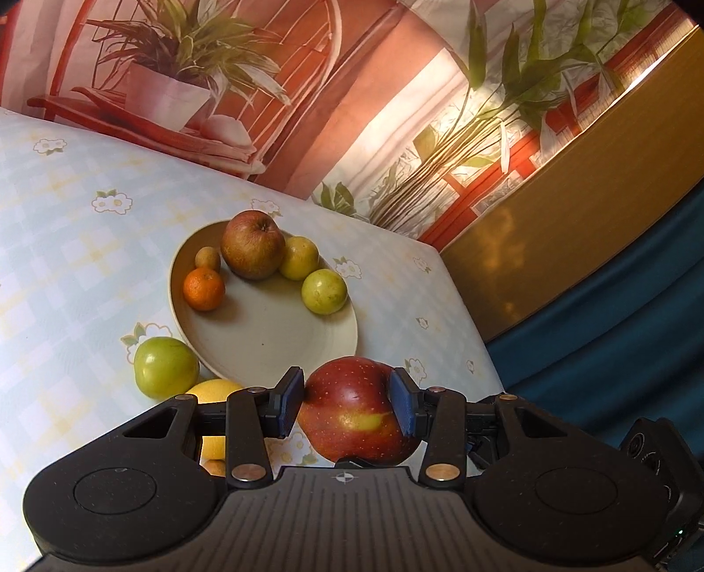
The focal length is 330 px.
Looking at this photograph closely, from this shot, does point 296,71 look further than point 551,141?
No

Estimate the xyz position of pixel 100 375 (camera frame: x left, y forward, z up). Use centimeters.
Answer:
(17.9, 18.8, -5.7)

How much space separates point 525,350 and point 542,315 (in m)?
0.10

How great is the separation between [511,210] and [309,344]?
0.63 meters

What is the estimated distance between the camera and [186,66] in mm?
336

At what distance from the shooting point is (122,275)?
240 millimetres

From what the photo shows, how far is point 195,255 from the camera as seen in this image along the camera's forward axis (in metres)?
0.28

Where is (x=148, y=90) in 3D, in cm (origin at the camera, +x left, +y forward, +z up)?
(28.7, 34.7, 30.3)

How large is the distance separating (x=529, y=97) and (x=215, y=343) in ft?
2.15

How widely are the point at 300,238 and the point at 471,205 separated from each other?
522mm

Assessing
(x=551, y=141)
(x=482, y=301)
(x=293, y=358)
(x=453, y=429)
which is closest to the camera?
(x=453, y=429)

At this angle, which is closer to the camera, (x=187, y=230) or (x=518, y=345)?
(x=187, y=230)

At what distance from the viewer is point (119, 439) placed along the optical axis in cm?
6.2

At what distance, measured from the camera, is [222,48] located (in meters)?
0.33

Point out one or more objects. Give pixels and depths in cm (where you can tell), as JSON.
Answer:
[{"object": "beige plate", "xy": [273, 335], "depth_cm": 30.7}, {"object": "brown apple", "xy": [252, 251], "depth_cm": 28.8}, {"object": "green apple", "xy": [166, 366], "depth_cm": 19.1}, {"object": "small brown fruit", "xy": [208, 258], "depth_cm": 27.8}, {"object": "red apple", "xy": [354, 416], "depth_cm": 13.8}, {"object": "lemon", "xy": [216, 394]}]

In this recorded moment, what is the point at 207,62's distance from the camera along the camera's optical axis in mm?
342

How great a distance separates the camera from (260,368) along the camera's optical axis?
0.909 feet

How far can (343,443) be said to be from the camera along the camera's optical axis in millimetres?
139
